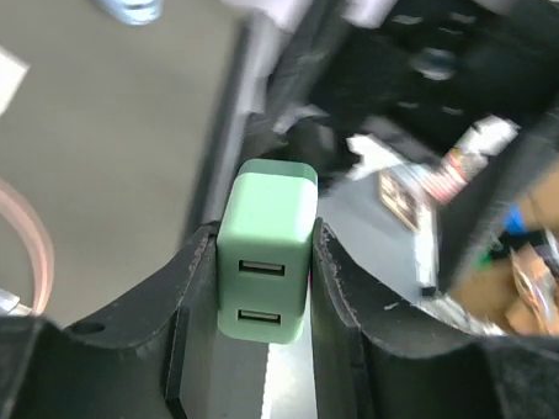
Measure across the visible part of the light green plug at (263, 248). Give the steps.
Actual size: about 5.5 cm
Opposite edges: (252, 340), (274, 160)
Size in pixels = sqrt((274 - 252)^2 + (340 - 160)^2) = 181 px
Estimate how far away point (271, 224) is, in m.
0.128
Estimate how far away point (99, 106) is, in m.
0.475
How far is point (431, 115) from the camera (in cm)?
23.6
